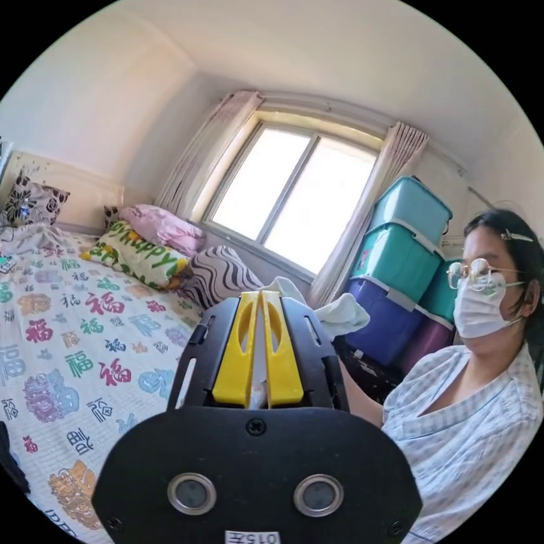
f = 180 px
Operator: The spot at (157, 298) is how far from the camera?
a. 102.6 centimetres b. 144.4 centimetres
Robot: a
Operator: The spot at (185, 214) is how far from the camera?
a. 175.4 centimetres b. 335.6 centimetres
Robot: a
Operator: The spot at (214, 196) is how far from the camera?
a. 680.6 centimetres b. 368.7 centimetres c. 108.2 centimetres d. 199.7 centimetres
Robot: d
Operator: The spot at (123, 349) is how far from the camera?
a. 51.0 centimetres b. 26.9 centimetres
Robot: a
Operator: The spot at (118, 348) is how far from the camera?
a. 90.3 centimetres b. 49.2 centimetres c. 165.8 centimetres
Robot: b
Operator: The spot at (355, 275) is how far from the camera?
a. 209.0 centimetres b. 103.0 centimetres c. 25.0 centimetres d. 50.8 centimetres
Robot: b
